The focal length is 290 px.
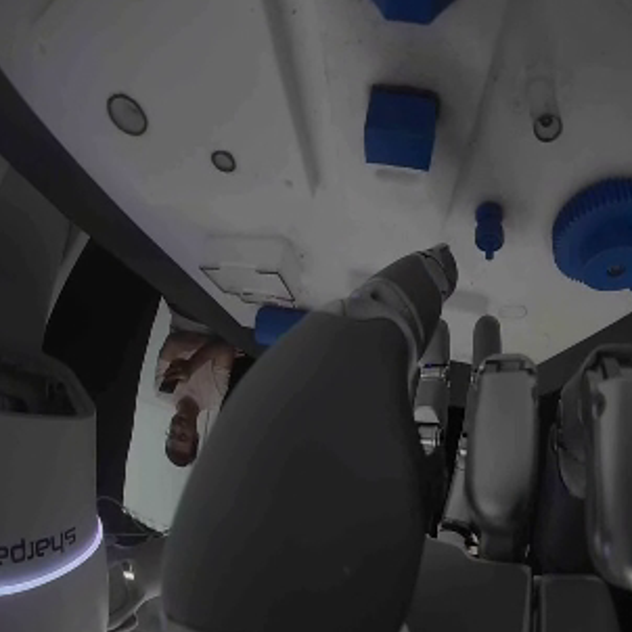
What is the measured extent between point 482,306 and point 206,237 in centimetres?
21.1

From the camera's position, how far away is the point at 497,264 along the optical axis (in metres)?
0.149

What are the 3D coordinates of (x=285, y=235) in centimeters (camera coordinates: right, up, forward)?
(-2.1, 4.3, 18.9)

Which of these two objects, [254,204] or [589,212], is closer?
[589,212]

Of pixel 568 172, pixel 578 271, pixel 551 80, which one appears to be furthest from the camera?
pixel 578 271

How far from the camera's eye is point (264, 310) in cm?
29.3

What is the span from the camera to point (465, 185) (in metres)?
0.114

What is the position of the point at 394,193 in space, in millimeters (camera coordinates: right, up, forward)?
(34, 45, 122)

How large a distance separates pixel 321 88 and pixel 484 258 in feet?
0.390

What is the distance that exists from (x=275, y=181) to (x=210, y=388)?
139.6 centimetres

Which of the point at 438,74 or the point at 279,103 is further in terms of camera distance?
the point at 279,103

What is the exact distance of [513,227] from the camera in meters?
0.120

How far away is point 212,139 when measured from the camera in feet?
0.393

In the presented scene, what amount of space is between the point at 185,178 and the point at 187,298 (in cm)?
22.6

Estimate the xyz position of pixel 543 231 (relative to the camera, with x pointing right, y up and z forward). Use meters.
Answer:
(0.114, 0.040, 0.113)

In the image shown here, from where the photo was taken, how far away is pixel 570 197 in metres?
0.090

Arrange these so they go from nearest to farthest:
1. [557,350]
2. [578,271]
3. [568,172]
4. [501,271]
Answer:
[568,172] < [578,271] < [501,271] < [557,350]

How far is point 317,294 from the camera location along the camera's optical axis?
0.821 ft

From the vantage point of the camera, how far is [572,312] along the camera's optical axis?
0.153 m

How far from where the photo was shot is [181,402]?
131.5 cm

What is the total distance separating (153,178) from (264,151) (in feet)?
0.252

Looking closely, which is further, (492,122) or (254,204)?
(254,204)

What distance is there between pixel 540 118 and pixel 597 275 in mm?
82
